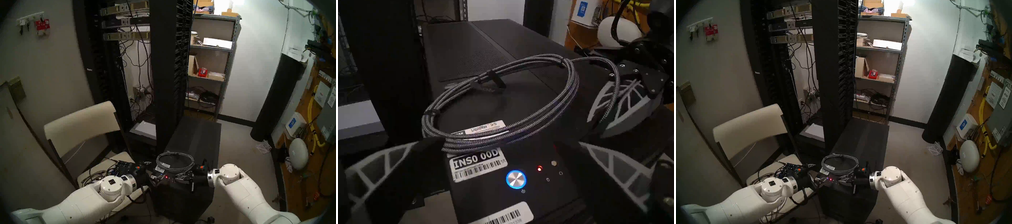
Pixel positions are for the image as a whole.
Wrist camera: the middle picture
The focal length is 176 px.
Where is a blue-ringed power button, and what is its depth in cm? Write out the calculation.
Location: (515, 179)
Opposite edges: (508, 172), (523, 187)
Apparent span = √((523 − 508)² + (187 − 172)²) = 21 px
Real span ≈ 1.7 cm
Depth = focal length × real span ÷ apparent span = 176 × 1.7 ÷ 21 = 14.2 cm
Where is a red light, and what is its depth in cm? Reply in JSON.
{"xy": [539, 169], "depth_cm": 16.1}
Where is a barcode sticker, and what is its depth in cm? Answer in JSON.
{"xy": [499, 222], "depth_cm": 12.1}
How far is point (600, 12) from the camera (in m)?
1.18
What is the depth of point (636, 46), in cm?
16.5
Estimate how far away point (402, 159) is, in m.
0.08
